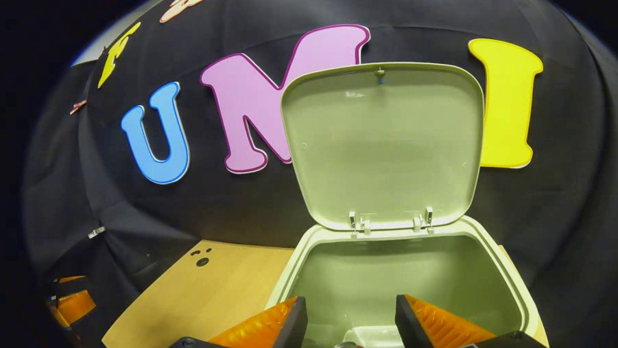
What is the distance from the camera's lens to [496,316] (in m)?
0.094

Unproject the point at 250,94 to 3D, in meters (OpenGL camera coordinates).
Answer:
(-0.119, 0.180, -0.399)

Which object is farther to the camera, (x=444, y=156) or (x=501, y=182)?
(x=501, y=182)

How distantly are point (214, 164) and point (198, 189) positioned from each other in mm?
128

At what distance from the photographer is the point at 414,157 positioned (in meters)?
0.193

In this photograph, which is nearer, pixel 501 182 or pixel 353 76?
pixel 353 76

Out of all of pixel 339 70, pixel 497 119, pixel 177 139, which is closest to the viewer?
pixel 339 70

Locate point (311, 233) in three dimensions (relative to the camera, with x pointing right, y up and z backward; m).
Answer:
(0.002, -0.077, -0.245)

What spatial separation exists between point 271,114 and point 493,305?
45.9 cm

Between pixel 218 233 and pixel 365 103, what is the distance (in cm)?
68.2

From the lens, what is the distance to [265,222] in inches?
22.77

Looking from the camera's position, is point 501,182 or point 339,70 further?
point 501,182

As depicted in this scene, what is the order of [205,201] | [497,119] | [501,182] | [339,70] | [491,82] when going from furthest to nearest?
[205,201] → [501,182] → [497,119] → [491,82] → [339,70]

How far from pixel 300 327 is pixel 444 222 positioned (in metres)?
0.193

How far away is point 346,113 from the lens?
0.193 meters

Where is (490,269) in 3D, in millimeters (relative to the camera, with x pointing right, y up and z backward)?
(162, -92, -129)

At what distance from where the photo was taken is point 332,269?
0.883 ft

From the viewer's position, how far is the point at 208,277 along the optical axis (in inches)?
22.19

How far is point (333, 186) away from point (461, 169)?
13.6cm

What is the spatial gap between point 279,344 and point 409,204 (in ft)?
0.648

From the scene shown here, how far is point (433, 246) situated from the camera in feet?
0.723

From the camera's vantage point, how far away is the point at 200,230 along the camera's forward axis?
71.0 cm

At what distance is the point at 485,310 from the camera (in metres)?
0.119
